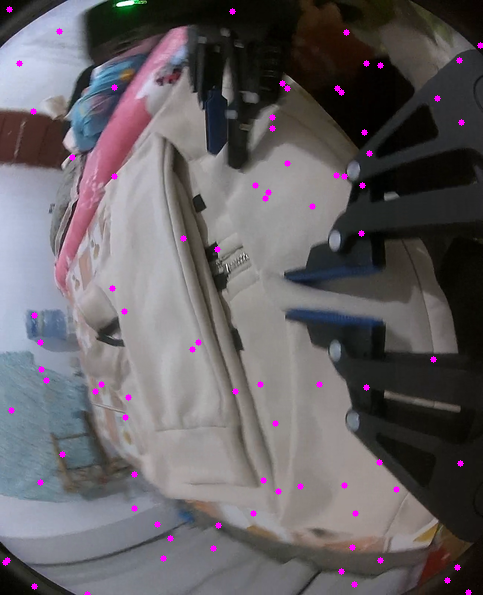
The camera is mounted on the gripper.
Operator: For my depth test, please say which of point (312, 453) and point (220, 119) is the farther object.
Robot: point (220, 119)
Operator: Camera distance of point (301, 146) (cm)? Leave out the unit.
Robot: 13.1
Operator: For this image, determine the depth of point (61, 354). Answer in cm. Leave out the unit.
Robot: 154.9
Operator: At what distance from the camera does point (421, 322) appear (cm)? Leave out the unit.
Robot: 8.8
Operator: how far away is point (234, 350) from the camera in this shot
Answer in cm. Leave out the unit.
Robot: 16.8
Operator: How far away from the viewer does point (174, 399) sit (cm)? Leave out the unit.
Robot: 18.4
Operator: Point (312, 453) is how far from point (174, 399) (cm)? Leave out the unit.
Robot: 12.5
